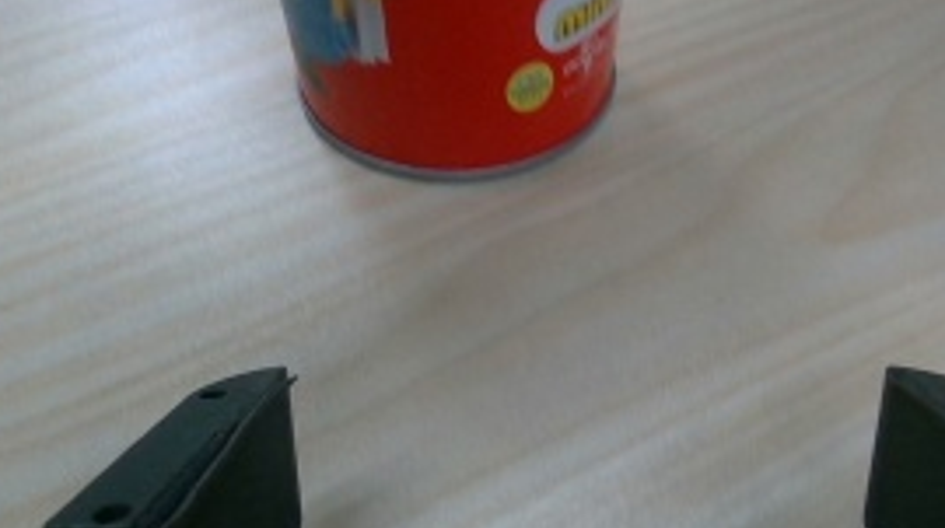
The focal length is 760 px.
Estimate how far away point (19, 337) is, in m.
0.13
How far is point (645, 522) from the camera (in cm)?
11.6
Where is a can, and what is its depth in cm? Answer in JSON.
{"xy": [453, 26], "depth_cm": 12.2}
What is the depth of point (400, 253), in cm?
14.1
